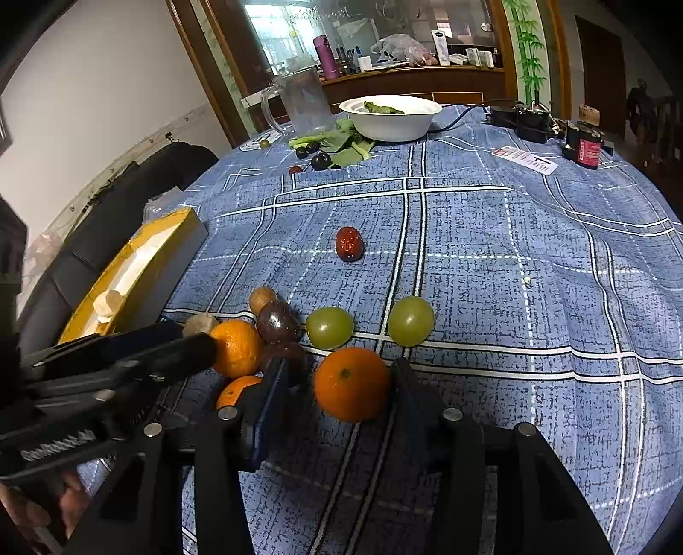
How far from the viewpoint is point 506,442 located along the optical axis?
60 mm

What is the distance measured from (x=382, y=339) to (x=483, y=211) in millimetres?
135

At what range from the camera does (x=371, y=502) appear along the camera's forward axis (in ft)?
0.292

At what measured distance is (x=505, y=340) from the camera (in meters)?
0.120

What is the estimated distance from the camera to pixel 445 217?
196mm

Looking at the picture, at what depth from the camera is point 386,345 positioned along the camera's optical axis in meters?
0.142

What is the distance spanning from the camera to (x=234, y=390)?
4.57 inches

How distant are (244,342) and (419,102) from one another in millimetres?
424

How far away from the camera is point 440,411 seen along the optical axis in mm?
76

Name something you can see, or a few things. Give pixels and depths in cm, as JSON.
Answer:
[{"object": "dark purple plum", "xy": [278, 322], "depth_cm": 14.9}, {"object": "round orange tangerine", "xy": [351, 382], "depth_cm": 10.5}, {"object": "wrinkled red jujube", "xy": [349, 243], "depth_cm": 18.5}, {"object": "small brown round fruit", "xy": [261, 299], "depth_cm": 16.7}]

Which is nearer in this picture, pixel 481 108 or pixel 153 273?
pixel 153 273

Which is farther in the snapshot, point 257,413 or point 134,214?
point 134,214

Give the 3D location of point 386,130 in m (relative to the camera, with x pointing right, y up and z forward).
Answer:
(0.067, 0.221, 0.300)

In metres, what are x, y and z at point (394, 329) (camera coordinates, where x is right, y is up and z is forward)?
(0.029, -0.018, 0.131)

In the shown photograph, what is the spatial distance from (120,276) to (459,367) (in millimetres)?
456

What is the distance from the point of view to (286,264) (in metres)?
0.213

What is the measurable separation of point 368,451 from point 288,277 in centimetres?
13.8

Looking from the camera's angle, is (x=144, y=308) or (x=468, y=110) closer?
(x=144, y=308)
